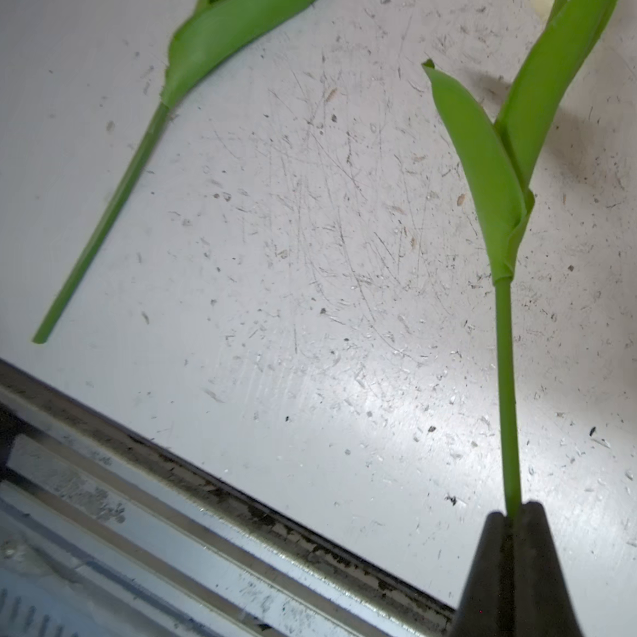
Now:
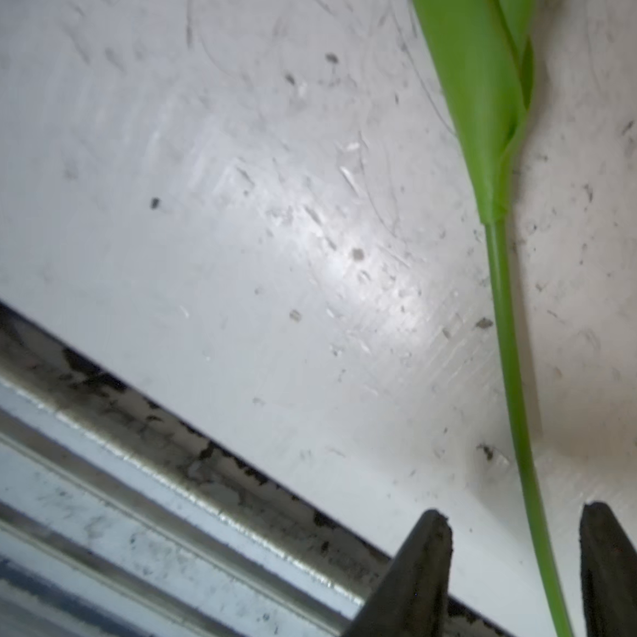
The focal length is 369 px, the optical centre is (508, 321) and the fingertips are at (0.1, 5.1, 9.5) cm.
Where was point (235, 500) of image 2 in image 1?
[332, 573]
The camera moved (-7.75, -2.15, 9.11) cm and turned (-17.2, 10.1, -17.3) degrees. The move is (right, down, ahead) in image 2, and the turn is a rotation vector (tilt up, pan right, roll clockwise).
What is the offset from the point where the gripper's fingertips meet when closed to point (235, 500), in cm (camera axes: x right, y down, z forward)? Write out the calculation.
Same point in image 1: (332, 573)
Lens distortion: small, but non-square pixels can throw off triangulation
Estimated depth ≈ 11.9 cm
Right of the camera ≈ -8.9 cm
Down from the camera ≈ 5.4 cm
Offset = (right, down, depth) - fingertips = (-8.9, 5.4, 11.9) - (0.1, 5.1, 9.5) = (-9.0, 0.3, 2.4) cm
Between the fingers? no
